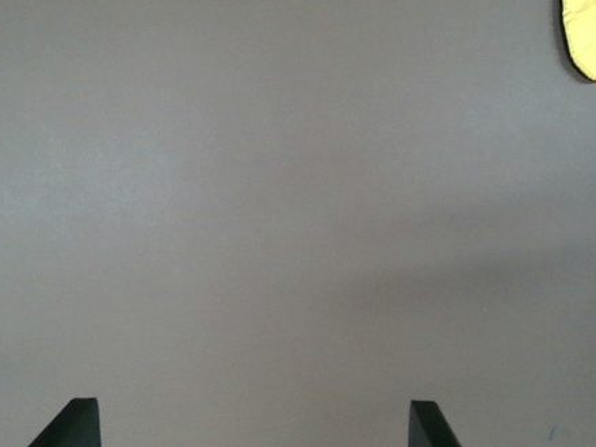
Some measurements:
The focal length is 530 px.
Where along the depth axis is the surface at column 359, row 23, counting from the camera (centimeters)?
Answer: I'd say 60.4 cm.
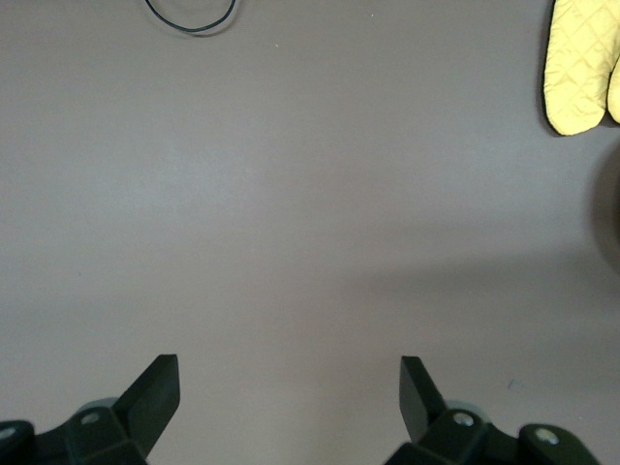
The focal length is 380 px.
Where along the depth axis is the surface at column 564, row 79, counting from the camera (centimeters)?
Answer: I'd say 58.6 cm.
